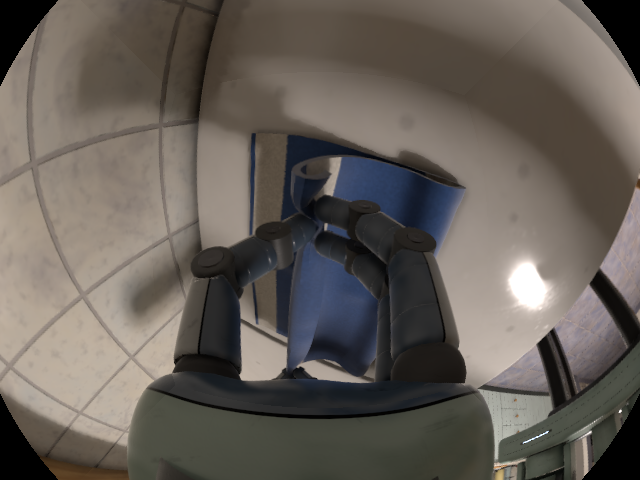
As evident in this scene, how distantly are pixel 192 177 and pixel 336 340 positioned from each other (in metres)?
0.305

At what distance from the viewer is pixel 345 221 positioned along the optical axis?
0.343 ft

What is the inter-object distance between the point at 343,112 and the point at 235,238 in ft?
0.668

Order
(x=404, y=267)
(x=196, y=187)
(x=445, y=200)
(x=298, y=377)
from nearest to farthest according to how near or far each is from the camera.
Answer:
(x=404, y=267)
(x=445, y=200)
(x=298, y=377)
(x=196, y=187)

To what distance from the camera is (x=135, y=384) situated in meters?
0.210

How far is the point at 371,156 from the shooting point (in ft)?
0.531

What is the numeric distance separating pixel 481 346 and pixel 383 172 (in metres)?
0.266

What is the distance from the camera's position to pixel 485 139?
0.122 metres

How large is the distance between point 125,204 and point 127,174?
0.110 feet

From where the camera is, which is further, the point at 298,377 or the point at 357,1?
the point at 298,377

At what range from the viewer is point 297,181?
0.104 meters

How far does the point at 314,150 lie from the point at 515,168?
180mm

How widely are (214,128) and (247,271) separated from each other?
20.7 centimetres

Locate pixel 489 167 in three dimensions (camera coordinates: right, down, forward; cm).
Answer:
(14.0, -6.0, 13.1)

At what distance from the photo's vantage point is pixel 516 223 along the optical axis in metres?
0.138

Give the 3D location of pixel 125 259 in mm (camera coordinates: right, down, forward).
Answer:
(-235, 24, 183)

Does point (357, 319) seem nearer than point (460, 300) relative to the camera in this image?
No

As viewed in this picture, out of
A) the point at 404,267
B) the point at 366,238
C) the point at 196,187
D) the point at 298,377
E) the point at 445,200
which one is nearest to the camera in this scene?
the point at 404,267

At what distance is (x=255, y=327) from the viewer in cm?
37.9

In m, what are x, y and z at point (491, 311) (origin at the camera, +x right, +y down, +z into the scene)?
(0.200, 0.083, 0.183)

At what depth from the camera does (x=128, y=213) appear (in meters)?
0.172

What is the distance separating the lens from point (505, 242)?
14.9 centimetres
